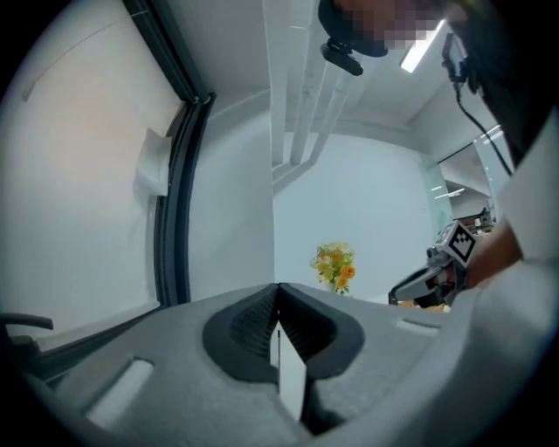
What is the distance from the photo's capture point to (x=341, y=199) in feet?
4.594

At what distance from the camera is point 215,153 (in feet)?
1.268

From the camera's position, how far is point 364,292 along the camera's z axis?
48.20 inches

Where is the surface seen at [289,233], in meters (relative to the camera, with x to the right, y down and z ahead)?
(0.102, 0.122, 1.341)

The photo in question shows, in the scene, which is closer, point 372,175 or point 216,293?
point 216,293

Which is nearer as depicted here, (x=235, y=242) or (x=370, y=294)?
(x=235, y=242)

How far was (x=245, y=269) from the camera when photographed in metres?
0.333

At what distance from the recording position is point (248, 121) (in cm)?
40.8

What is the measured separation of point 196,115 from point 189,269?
55.1 centimetres

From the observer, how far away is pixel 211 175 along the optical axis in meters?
0.374

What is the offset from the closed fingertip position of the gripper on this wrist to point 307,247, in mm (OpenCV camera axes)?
(280, 211, 1202)

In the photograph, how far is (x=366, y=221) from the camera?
1.356 metres

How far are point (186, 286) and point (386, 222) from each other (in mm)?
1892

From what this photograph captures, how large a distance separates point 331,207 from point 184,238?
136.4 cm

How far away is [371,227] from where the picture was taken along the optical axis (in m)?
1.344

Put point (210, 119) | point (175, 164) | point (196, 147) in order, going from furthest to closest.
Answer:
point (210, 119) > point (196, 147) > point (175, 164)

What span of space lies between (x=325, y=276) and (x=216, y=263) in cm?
33.1

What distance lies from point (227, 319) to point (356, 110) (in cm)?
309.9

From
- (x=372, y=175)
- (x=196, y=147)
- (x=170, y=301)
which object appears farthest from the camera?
(x=372, y=175)

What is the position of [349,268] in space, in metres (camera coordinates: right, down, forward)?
(0.190, 0.127, 0.322)

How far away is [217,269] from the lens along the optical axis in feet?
1.090

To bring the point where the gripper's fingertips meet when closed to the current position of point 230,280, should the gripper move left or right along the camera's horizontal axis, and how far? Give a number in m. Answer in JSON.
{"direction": "left", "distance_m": 0.141}

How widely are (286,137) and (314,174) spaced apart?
0.717 meters

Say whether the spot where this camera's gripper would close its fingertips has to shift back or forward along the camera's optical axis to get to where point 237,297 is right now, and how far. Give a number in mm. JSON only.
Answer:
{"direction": "back", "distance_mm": 35}

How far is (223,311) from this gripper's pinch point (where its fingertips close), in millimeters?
65

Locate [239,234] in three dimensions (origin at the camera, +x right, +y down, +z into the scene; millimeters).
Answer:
(-107, 35, 347)

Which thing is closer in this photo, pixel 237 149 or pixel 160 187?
pixel 160 187
